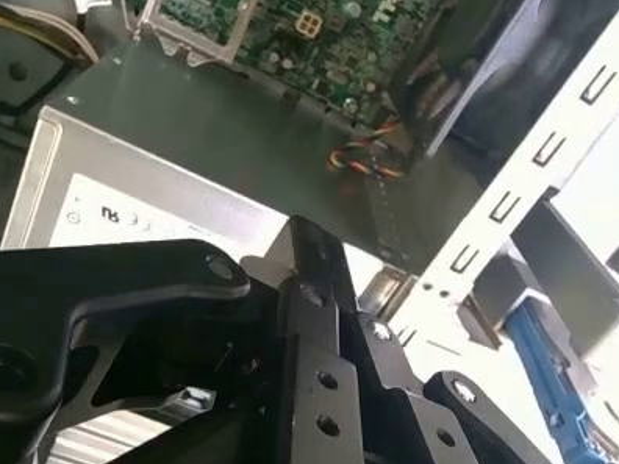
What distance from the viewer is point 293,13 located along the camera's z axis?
32.3 centimetres

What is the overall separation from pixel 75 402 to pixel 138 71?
20.3 cm

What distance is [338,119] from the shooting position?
0.35 metres

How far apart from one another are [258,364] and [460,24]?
18.0 centimetres

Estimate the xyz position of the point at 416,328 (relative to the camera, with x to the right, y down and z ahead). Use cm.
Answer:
(3.9, 3.6, 22.6)

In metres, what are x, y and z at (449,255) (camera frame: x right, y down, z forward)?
(0.047, 0.008, 0.211)

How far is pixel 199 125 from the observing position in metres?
0.25

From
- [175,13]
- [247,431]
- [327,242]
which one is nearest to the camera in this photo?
[247,431]

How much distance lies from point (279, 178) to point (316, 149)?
6.1 centimetres

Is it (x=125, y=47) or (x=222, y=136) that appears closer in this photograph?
(x=222, y=136)

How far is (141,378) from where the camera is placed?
0.10 meters

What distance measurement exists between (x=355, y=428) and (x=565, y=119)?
14.1 centimetres

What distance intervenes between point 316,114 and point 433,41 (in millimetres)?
103

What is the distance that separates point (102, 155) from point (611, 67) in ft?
0.53

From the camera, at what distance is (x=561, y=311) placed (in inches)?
12.01

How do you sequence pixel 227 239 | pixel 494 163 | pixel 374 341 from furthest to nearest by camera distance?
pixel 227 239, pixel 494 163, pixel 374 341

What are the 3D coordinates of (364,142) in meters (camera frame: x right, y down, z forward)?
(0.027, -0.044, 0.311)

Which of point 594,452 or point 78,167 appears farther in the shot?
point 594,452

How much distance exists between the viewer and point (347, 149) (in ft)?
1.00

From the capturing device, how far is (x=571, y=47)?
18.9 centimetres

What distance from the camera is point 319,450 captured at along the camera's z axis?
2.93 inches

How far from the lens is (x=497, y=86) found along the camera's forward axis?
20.1 centimetres

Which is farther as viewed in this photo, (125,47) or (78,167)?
(125,47)
